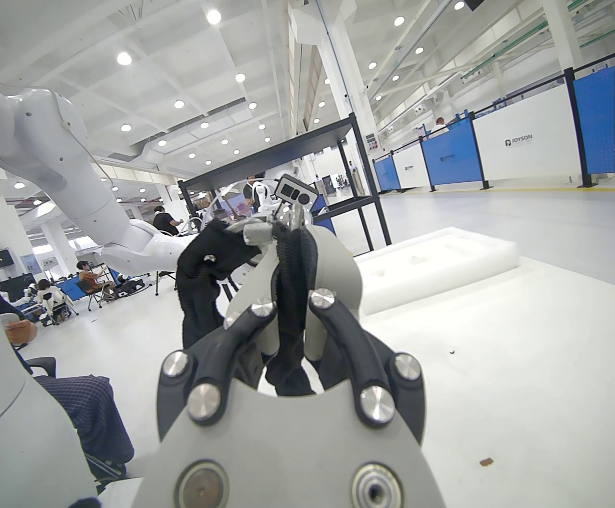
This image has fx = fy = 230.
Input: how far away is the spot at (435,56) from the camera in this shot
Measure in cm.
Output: 524.9 cm
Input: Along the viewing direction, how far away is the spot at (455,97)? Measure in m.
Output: 5.029 m
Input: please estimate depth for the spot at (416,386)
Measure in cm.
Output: 6.7 cm
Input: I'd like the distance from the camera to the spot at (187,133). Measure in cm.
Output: 621.2 cm
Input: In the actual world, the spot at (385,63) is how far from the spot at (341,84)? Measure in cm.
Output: 188.2 cm
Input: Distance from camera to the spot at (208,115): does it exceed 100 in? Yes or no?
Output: yes
